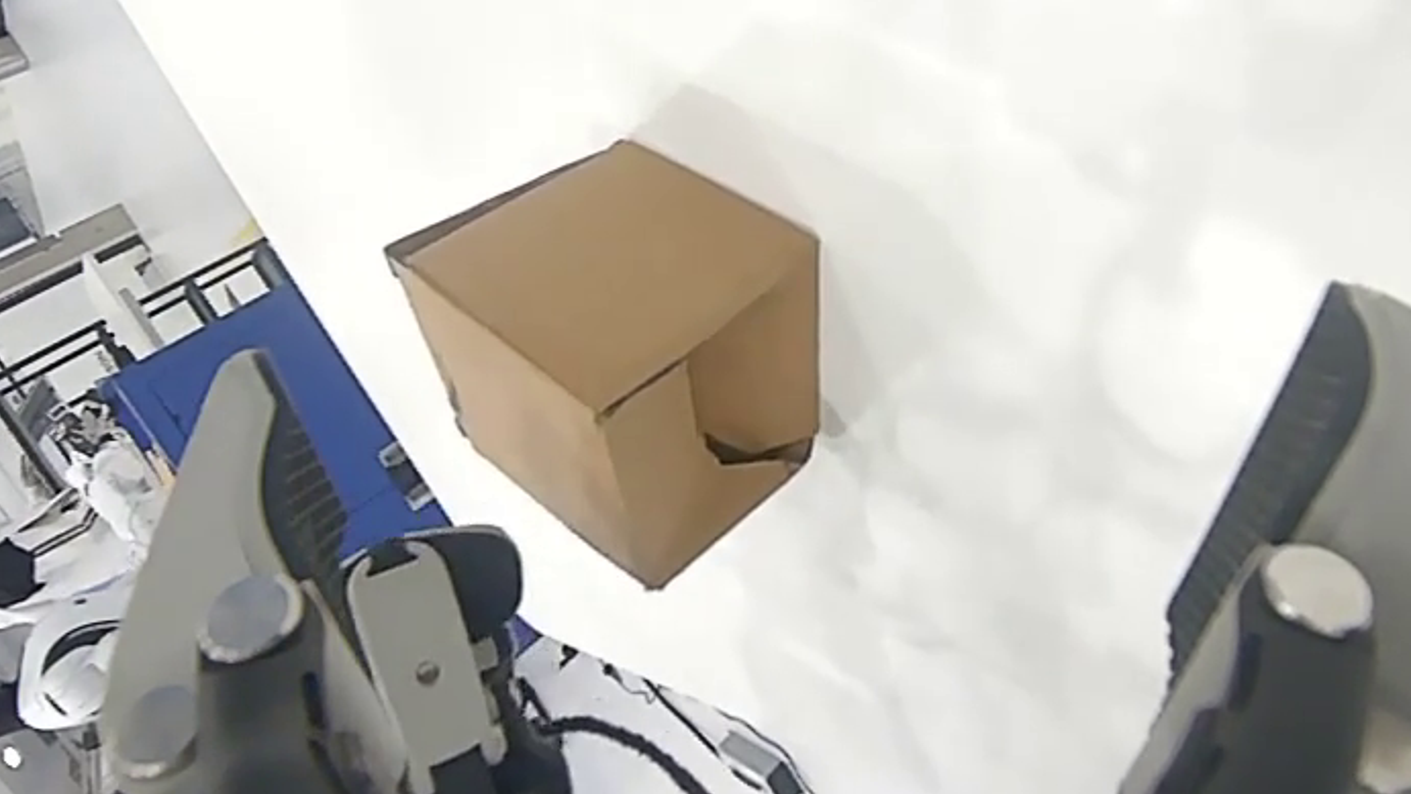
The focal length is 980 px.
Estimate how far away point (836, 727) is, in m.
0.416
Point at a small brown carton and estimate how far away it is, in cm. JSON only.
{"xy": [611, 325], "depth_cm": 23.8}
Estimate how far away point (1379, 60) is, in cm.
14.9
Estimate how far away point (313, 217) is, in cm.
59.8
